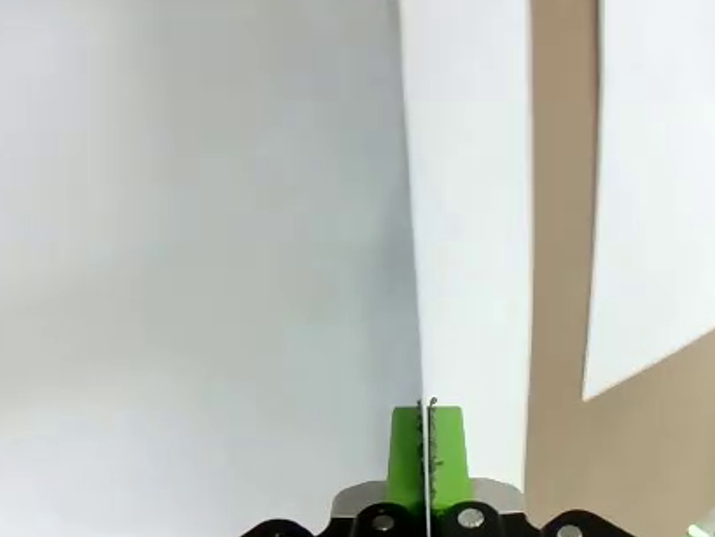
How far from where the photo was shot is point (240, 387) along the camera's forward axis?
0.793ft

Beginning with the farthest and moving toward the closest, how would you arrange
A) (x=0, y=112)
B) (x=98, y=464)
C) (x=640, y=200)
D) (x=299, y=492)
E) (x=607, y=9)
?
(x=640, y=200)
(x=607, y=9)
(x=299, y=492)
(x=98, y=464)
(x=0, y=112)

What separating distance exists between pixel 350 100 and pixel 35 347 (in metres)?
0.147

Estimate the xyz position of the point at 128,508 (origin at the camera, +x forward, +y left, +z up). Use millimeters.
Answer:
(226, 91, -94)

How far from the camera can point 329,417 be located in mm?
269

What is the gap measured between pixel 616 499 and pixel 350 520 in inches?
16.51

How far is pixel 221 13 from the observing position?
7.98 inches

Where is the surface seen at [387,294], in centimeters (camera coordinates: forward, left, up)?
(26.9, -1.3, -1.1)

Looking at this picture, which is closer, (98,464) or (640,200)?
(98,464)

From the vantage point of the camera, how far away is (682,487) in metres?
0.520

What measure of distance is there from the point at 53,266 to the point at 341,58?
0.129m

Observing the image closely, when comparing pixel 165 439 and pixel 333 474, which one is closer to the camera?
pixel 165 439

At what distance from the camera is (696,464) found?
52.5 cm

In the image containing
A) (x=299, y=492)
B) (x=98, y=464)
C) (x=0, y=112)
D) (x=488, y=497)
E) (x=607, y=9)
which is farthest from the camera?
(x=607, y=9)

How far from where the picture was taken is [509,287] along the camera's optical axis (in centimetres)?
31.1

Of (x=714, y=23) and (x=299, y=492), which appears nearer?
(x=299, y=492)

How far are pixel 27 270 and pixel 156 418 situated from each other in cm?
7.4

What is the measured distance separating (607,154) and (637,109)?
0.040 m

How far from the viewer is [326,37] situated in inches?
8.90

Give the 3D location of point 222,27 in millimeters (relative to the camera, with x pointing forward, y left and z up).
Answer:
(204, 47, 83)

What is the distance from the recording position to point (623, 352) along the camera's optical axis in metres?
0.393

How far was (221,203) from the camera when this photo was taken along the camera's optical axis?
0.722 ft

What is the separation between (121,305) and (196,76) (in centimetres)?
8.2
